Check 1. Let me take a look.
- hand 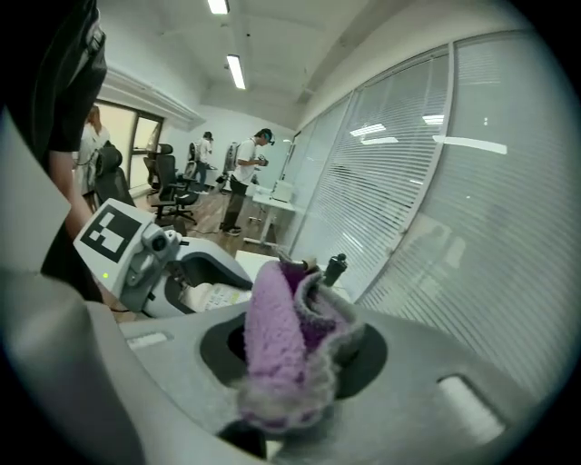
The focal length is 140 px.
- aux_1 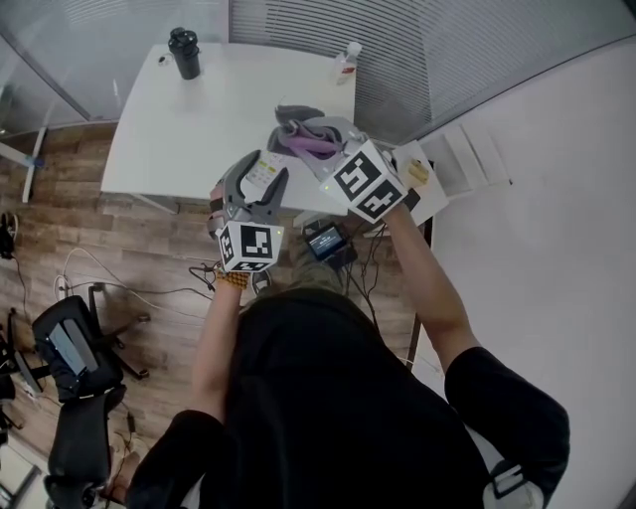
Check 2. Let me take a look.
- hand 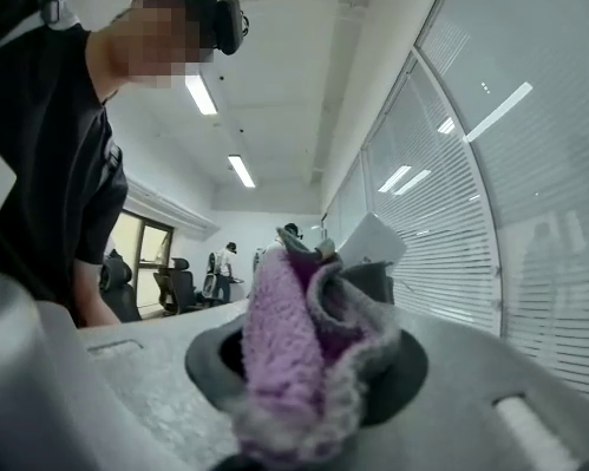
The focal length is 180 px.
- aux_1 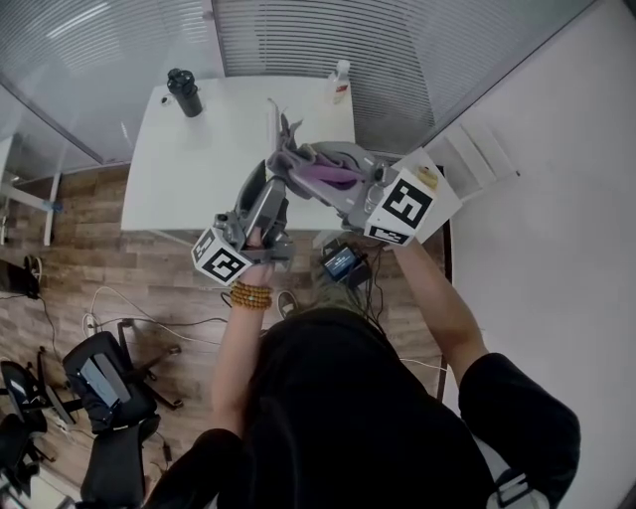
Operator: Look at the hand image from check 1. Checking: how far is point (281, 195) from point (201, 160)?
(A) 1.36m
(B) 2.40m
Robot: B
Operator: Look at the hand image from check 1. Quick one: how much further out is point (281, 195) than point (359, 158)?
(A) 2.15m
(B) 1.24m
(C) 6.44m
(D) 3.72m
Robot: B
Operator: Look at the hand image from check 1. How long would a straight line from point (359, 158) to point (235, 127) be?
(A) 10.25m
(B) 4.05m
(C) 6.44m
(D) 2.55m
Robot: B
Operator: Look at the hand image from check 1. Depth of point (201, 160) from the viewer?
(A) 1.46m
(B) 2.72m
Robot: B
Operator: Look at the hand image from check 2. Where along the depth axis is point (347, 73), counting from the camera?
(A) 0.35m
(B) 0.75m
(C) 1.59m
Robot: C
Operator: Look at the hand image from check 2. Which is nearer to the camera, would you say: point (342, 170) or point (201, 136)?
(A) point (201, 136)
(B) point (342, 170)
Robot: B
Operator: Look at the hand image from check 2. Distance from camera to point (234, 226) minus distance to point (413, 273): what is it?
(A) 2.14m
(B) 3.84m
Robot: B
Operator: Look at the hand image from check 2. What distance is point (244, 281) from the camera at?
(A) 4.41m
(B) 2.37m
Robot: A
